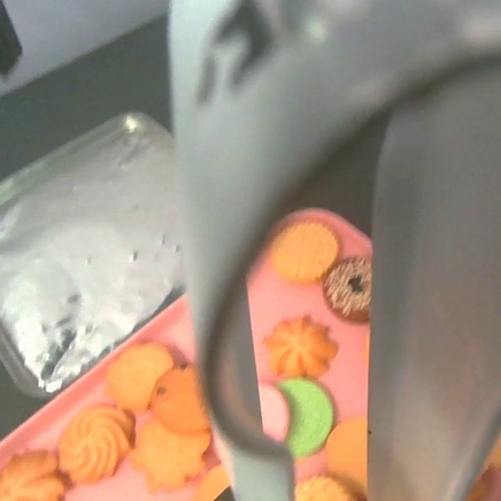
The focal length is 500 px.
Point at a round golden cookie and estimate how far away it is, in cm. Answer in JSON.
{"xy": [303, 248], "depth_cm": 34.4}
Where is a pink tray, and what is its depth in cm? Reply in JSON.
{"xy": [280, 300], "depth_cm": 33.3}
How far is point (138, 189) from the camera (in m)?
0.394
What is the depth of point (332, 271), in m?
0.327
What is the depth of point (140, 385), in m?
0.286
